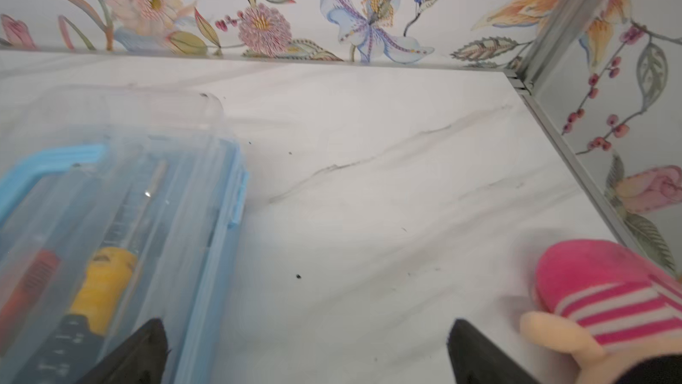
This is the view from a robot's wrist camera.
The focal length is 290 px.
Would the gripper still be short of the pink plush toy after advancing 10 centimetres in the direction it points? Format: JSON Answer: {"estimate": false}
left or right of the jaws: the pink plush toy
Format: JSON Answer: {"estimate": "right"}
